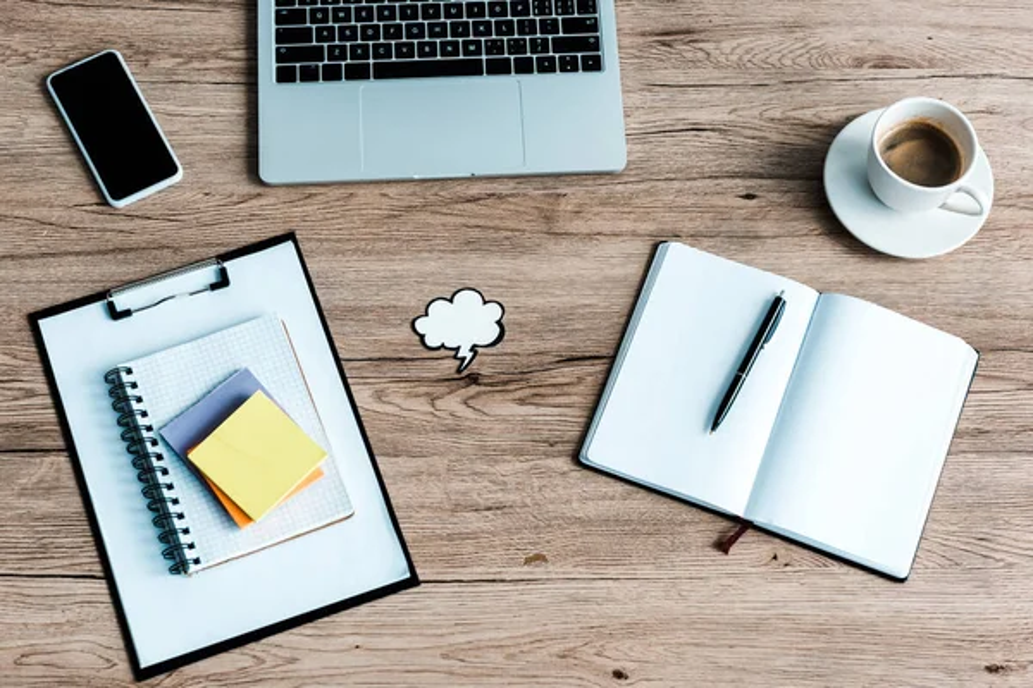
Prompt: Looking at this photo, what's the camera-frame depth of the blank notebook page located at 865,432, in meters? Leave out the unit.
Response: 1.27

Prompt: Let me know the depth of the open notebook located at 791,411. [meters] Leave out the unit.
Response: 1.28

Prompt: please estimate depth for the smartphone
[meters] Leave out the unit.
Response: 1.32

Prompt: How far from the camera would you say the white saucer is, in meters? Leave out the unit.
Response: 1.30

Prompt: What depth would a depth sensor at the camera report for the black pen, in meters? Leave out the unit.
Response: 1.28

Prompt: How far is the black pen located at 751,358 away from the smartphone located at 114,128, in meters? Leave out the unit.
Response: 0.58

